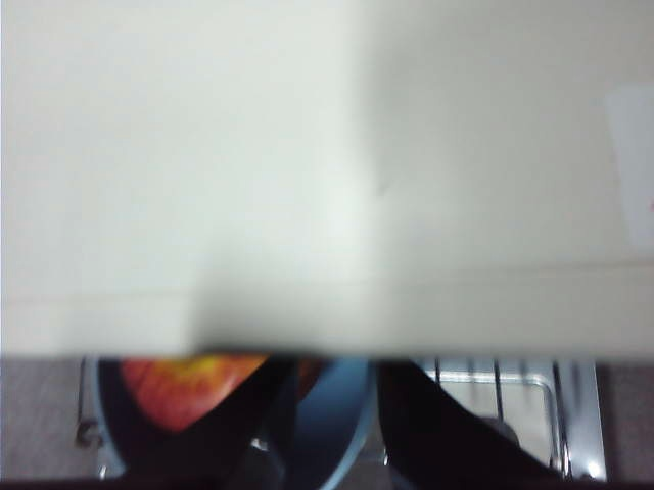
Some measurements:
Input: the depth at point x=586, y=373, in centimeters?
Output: The depth is 23.0 cm.
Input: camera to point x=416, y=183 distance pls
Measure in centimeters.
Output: Its depth is about 9.4 cm.
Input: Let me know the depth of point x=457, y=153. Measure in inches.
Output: That's 3.6 in.
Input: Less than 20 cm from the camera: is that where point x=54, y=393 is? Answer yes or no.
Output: no
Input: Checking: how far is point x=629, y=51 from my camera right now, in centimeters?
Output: 8.4 cm from the camera.
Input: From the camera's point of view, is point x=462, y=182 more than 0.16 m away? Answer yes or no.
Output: no
